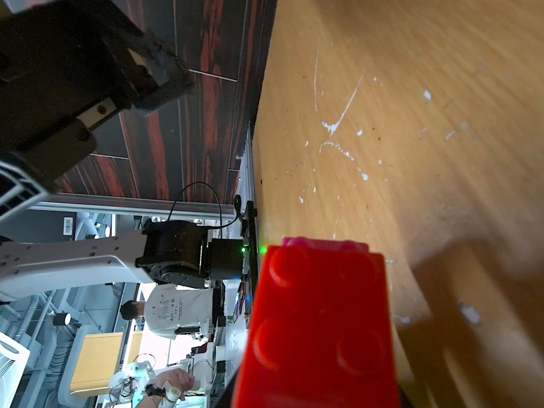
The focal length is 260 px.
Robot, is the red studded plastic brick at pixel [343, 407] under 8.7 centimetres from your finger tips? yes
